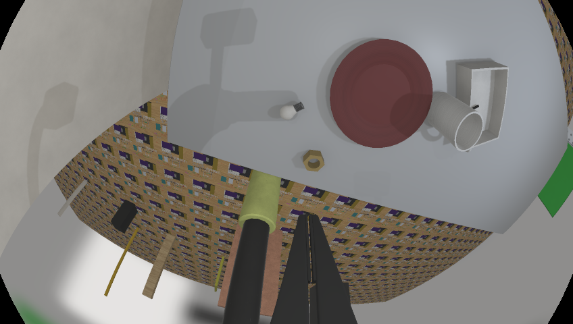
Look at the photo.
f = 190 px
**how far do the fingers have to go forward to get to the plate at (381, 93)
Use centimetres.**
19.5 centimetres

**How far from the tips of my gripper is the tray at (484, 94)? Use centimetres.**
42.4 centimetres

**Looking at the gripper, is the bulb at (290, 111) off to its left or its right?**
Left

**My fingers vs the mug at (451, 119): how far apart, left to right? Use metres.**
0.219 metres to the right

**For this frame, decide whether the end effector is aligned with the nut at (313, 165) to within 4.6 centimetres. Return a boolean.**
False

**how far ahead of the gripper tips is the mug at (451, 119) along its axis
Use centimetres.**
13.0 centimetres

